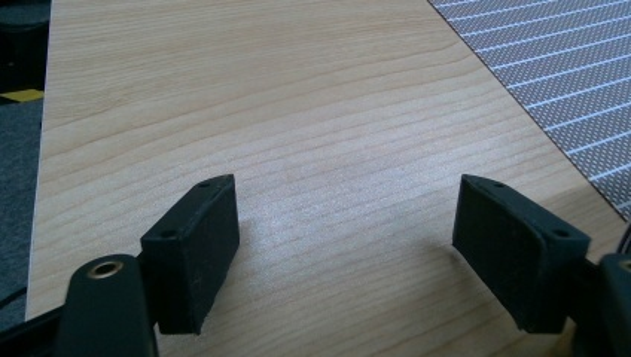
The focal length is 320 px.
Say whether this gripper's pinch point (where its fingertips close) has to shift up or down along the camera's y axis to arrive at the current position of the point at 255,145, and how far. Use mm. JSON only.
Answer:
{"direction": "up", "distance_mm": 21}

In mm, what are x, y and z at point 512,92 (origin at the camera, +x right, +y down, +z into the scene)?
(89, -39, 146)

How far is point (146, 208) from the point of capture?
4.30 inches

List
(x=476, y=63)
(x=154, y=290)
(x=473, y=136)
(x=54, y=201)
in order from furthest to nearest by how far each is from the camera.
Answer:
1. (x=476, y=63)
2. (x=473, y=136)
3. (x=54, y=201)
4. (x=154, y=290)

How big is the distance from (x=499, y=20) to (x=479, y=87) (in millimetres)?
56

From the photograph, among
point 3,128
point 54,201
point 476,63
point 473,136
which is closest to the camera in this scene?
point 54,201

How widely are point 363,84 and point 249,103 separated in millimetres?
51

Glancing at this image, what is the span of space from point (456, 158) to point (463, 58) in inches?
2.40

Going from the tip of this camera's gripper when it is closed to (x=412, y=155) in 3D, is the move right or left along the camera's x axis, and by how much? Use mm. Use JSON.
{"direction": "right", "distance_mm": 28}

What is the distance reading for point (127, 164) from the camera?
0.386 ft

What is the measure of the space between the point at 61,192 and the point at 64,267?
28mm

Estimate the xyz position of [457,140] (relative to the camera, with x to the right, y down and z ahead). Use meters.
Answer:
(0.057, -0.016, 0.131)

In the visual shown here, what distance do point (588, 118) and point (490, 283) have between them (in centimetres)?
11.0

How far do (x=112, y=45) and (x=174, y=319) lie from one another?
13.9 cm

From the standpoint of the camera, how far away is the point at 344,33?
0.161 metres

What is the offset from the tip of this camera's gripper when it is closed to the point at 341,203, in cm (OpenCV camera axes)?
(-0.1, 0.1, 0.1)

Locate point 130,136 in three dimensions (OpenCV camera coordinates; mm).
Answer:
(-72, -17, 124)

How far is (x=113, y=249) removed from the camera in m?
0.102

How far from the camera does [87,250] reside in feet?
0.332

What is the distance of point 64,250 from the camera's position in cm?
10.1

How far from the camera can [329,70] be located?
0.147 metres

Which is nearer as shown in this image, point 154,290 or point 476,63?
point 154,290

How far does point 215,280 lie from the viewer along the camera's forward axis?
0.246 feet

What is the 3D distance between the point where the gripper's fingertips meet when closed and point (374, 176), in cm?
1.6

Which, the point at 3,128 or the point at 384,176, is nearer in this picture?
the point at 384,176

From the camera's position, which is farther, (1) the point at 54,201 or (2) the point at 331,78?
(2) the point at 331,78

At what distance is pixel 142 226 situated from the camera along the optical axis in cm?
10.6
